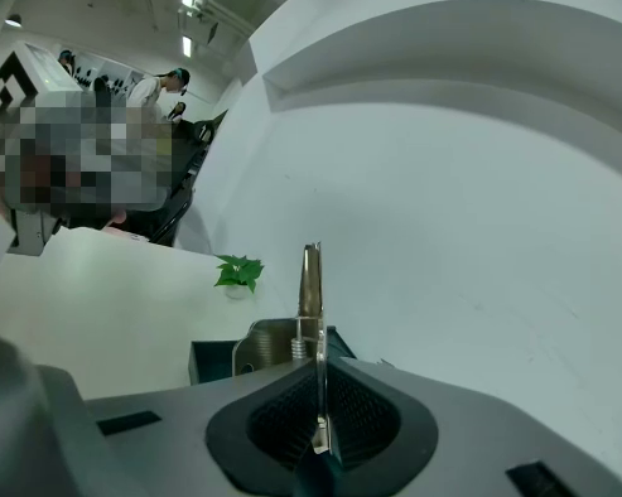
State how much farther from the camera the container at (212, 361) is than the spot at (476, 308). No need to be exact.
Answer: 33 millimeters.
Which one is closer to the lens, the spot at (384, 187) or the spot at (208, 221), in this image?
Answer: The spot at (384, 187).
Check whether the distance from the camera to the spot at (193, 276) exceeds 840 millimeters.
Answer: No.
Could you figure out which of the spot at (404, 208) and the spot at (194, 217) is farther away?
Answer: The spot at (194, 217).
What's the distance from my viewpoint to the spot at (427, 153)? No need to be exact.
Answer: 302 millimeters.
